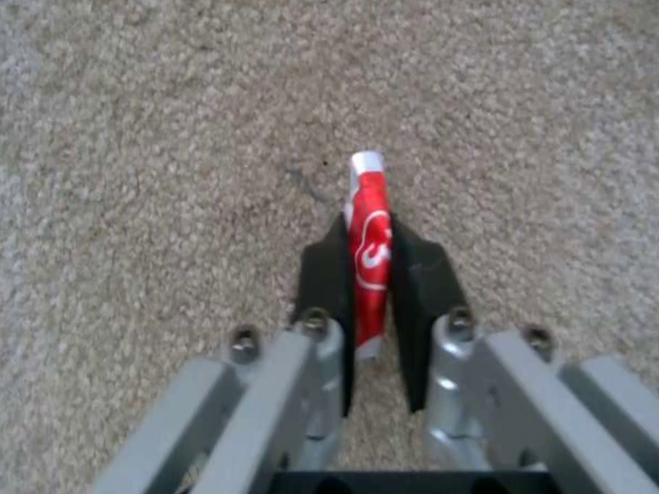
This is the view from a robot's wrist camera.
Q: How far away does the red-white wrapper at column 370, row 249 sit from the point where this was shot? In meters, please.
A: 0.110m
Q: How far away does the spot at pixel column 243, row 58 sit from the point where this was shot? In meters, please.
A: 0.128m
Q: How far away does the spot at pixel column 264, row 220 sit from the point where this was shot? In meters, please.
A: 0.128m
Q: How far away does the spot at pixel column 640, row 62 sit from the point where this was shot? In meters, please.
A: 0.139m
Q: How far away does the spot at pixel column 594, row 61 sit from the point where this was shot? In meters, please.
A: 0.138m
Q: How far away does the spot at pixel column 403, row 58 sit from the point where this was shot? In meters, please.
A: 0.132m
